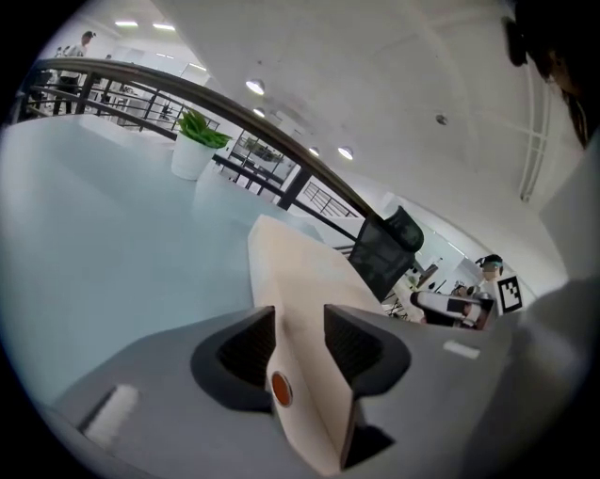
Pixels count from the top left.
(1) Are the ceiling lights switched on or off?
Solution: switched on
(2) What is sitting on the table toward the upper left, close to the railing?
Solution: a green plant in a white pot
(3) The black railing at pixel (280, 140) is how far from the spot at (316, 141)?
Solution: 6.1 meters.
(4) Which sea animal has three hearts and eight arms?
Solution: an octopus
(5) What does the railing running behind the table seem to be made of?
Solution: It seems to be made of dark metal.
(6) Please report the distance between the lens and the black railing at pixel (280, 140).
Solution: 0.5 meters.
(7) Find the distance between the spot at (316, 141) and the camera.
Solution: 5.2 meters.
